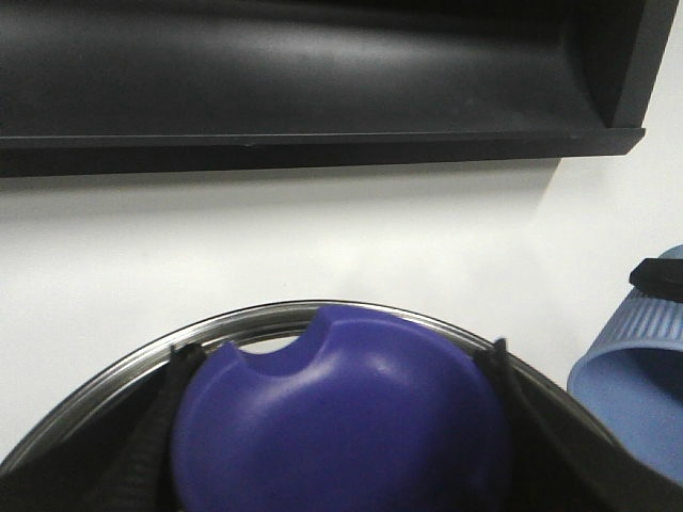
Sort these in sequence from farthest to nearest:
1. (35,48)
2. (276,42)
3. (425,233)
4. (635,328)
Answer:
(425,233) → (276,42) → (35,48) → (635,328)

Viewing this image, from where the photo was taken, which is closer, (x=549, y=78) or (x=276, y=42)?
(x=276, y=42)

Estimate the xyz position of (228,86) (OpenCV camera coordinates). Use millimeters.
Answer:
(-67, -87, 311)

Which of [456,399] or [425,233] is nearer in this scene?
[456,399]

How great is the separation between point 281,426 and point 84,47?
0.840ft

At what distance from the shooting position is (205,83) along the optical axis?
0.305 meters

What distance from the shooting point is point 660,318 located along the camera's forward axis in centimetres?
22.9

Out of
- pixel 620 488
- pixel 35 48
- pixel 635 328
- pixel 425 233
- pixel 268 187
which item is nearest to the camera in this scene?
pixel 620 488

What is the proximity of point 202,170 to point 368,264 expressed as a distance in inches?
7.44

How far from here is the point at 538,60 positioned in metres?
0.410

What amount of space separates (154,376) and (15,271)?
0.312m

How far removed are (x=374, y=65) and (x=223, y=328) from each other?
0.239 meters

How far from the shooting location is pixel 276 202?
0.401 meters

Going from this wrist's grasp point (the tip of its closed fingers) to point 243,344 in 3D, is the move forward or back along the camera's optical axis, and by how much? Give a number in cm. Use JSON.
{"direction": "forward", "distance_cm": 4.7}

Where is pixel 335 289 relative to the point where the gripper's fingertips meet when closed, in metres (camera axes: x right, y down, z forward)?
(-0.005, 0.014, 0.331)

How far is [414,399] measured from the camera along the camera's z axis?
108mm

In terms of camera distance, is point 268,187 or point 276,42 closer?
point 276,42

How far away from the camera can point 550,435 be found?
8.7 cm

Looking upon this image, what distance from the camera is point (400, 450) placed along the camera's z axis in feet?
0.339

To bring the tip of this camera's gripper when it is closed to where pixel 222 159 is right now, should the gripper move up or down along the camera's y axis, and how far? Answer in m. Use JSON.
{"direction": "up", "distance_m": 0.077}

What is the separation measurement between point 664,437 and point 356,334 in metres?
0.212

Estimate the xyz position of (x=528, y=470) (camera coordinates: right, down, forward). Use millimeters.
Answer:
(33, 42, 94)

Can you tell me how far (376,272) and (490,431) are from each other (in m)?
0.357

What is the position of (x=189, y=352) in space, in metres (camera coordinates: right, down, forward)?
(-0.031, 0.024, 0.109)

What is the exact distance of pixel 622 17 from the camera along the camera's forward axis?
1.277ft

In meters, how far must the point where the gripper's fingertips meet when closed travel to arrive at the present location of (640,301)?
0.194

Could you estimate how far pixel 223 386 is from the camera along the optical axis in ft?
0.333
